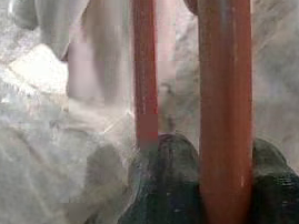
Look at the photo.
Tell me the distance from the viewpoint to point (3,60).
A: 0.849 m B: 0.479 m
A
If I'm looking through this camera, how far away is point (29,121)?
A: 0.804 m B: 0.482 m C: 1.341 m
A
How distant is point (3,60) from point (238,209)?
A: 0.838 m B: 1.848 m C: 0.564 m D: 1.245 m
A
